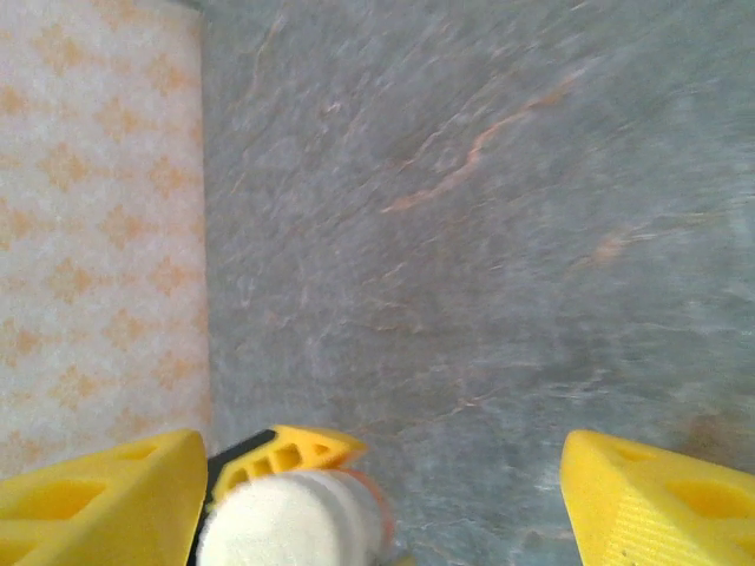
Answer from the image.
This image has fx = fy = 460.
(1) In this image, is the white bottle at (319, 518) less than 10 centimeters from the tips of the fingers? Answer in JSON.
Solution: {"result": true}
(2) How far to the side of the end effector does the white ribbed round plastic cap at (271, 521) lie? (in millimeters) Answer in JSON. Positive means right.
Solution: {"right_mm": -31}
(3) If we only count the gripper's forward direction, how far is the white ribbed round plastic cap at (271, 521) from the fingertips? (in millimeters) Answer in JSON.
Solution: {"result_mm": 16}
